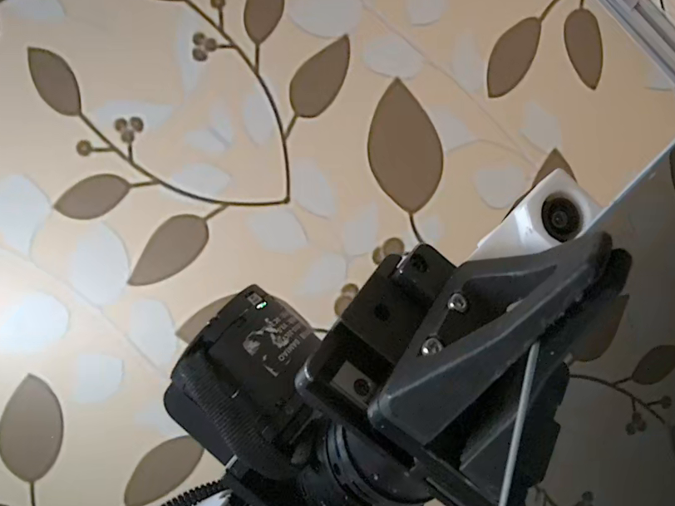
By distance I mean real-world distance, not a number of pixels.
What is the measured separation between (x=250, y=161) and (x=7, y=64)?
0.889 feet

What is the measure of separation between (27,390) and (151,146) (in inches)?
11.69

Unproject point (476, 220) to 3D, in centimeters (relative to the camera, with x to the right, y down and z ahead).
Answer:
(18.2, -3.9, 70.0)

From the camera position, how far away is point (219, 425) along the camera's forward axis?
272 millimetres

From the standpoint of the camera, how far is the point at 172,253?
0.721 meters

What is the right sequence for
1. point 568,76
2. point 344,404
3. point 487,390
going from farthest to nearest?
point 568,76 > point 344,404 > point 487,390

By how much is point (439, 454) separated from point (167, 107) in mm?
621

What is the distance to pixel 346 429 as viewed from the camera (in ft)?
0.771

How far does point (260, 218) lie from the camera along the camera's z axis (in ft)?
2.350

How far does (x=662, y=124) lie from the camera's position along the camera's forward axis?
0.686 meters

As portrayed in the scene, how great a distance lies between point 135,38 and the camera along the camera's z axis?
733 millimetres

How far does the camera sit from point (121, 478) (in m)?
0.711

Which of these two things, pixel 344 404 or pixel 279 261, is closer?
pixel 344 404

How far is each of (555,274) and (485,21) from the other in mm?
634

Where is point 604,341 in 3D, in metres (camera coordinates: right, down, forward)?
(0.063, 0.019, 0.120)

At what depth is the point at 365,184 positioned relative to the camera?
71.0 cm

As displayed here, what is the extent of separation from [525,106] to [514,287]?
1.904ft

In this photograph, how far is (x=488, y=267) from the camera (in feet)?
0.660

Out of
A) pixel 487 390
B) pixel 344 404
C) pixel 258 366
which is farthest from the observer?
pixel 258 366

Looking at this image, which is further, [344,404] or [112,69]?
[112,69]

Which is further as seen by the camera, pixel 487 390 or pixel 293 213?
pixel 293 213

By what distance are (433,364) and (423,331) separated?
2.1 cm

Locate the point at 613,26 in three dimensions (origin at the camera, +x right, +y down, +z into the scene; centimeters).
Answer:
(36.3, -27.9, 70.0)
